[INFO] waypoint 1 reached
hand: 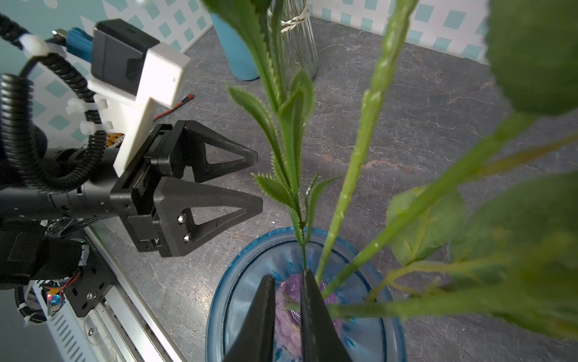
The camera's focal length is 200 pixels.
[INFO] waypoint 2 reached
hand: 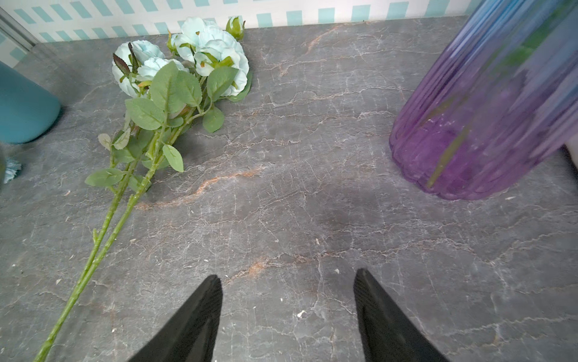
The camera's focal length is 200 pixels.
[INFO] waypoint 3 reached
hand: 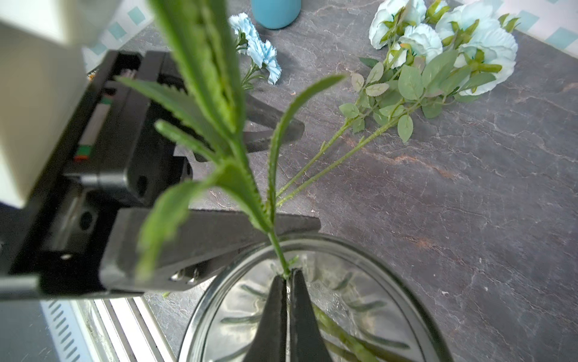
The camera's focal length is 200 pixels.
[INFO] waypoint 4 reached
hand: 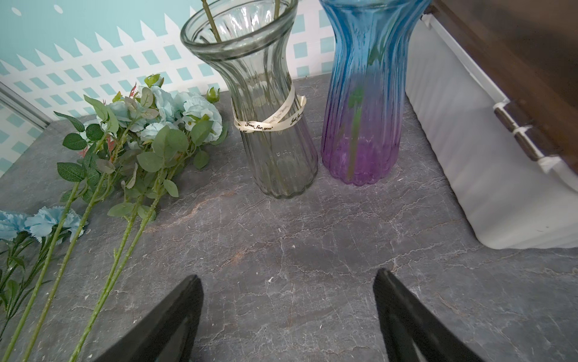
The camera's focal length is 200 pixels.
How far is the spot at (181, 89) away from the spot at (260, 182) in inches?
Around 17.1 in.
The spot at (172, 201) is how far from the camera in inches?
14.1 in or so.
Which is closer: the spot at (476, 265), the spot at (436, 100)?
It's the spot at (476, 265).
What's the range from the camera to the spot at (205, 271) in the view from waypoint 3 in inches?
Roughly 4.0 in.
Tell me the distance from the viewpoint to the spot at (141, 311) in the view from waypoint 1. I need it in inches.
Around 13.0 in.
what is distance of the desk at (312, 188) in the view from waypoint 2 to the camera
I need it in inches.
I'd say 9.1 in.
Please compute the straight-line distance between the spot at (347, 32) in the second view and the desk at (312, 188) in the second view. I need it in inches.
About 10.7 in, straight-line.
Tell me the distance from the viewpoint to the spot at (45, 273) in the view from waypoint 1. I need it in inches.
Close to 12.4 in.
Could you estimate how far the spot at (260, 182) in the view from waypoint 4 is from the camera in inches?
Roughly 11.6 in from the viewpoint.
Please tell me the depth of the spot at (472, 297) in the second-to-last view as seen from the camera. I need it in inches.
Around 9.7 in.
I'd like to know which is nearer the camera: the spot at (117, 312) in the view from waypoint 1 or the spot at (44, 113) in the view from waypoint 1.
The spot at (117, 312) in the view from waypoint 1.
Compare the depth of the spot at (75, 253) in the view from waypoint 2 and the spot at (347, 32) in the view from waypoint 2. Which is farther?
Farther: the spot at (347, 32) in the view from waypoint 2
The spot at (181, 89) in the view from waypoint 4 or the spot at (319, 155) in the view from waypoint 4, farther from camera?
The spot at (181, 89) in the view from waypoint 4 is further.
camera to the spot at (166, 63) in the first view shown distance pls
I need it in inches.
I'd estimate 4.9 in.
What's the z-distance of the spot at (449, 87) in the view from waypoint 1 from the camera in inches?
Close to 16.0 in.
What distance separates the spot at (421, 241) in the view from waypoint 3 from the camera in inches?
Close to 10.7 in.
